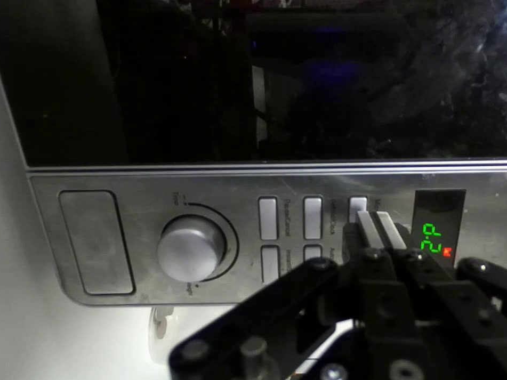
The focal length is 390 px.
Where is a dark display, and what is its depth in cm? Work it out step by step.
Location: (439, 203)
Edges: (413, 221), (459, 228)
Size in the image = sqrt((459 - 413)^2 + (228 - 221)^2) = 47 px
Physical size: about 2.4 cm
Distance from the camera = focal length * physical size / size in the image = 390 * 2.4 / 47 = 19.9 cm
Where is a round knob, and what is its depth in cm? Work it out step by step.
Location: (190, 251)
Edges: (178, 280), (203, 217)
Size in the image = sqrt((203 - 178)^2 + (280 - 217)^2) = 68 px
Physical size: about 3.3 cm
Distance from the camera = focal length * physical size / size in the image = 390 * 3.3 / 68 = 18.9 cm
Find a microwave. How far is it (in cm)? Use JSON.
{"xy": [230, 120], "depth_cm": 17.7}
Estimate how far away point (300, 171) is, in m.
0.18
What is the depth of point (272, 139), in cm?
18.0
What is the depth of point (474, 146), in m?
0.18
